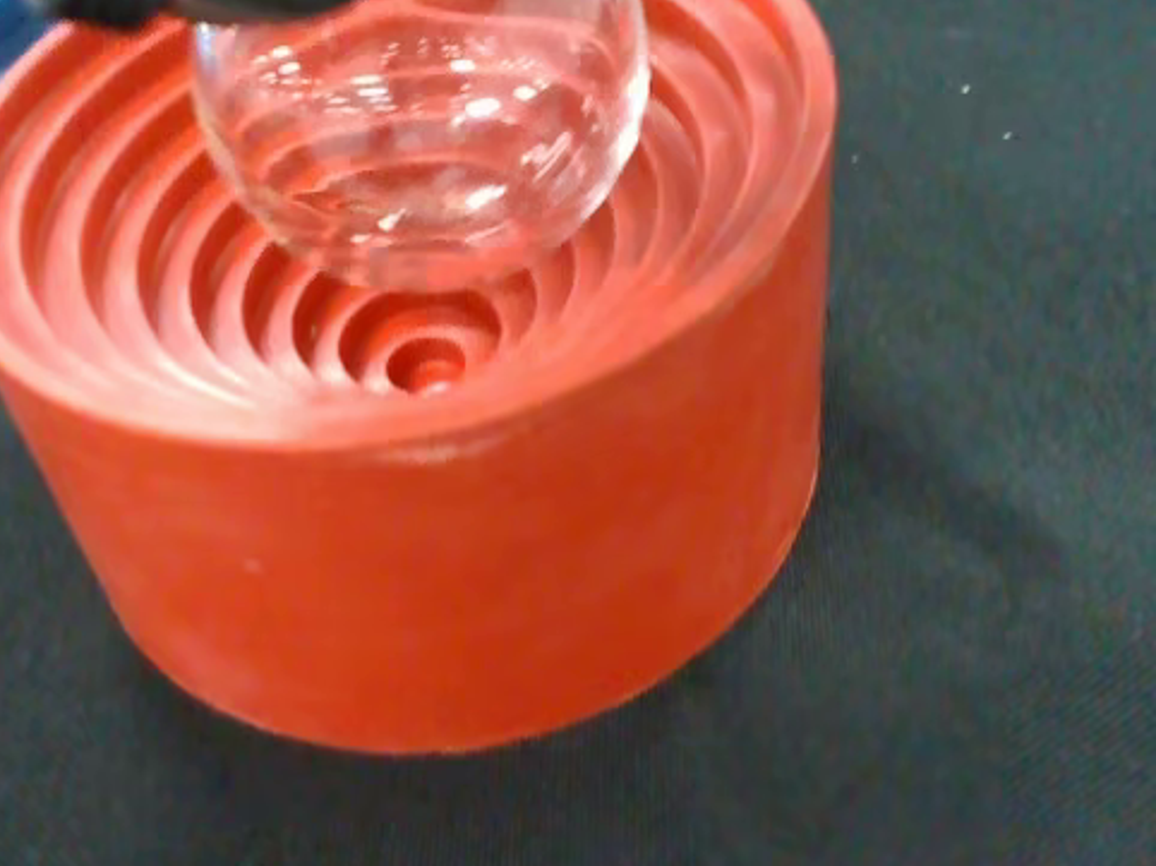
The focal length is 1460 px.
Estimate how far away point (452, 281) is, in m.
0.152
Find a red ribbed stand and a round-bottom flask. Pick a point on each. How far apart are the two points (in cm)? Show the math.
Red ribbed stand: pixel (413, 468), depth ≈ 12.4 cm
Round-bottom flask: pixel (423, 99), depth ≈ 14.4 cm
Offset in the image plane ≈ 3.5 cm
Depth offset = 14.4 − 12.4 = 2.0 cm
Distance = √(offset in the image plane² + depth offset²) = √(3.5² + 2.0²) = 4.0 cm
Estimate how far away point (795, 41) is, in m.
0.150
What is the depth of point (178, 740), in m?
0.162
